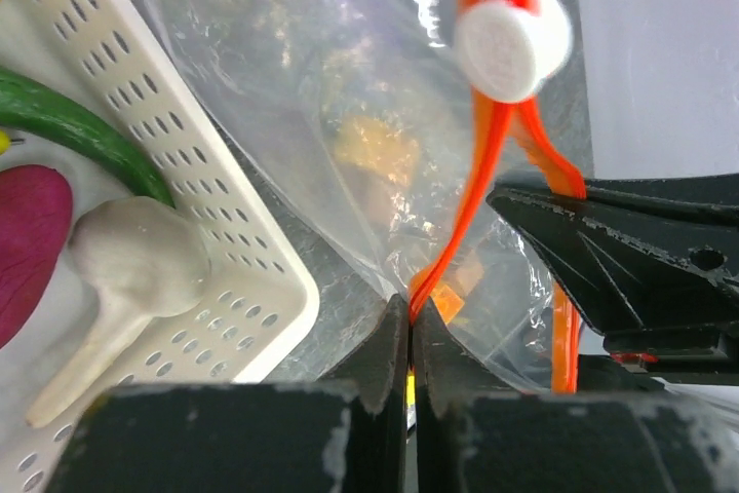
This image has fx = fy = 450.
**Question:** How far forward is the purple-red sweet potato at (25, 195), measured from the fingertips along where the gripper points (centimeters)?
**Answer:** The purple-red sweet potato at (25, 195) is 4.2 centimeters ahead.

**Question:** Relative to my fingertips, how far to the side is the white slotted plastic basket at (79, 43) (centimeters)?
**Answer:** For the white slotted plastic basket at (79, 43): 12.9 centimeters to the left.

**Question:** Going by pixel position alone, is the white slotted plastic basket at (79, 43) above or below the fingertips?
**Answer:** In the image, the white slotted plastic basket at (79, 43) is above the fingertips.

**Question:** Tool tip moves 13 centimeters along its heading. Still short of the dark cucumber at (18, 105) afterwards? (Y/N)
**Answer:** N

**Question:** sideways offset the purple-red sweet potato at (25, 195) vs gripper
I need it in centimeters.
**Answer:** 14.7 centimeters to the left or so.

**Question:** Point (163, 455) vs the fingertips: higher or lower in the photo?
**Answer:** In the photo, point (163, 455) appears lower than the fingertips.

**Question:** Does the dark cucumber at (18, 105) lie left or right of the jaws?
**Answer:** It's left for the dark cucumber at (18, 105).

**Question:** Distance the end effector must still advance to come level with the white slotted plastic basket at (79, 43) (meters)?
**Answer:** 0.091 meters along the approach axis.

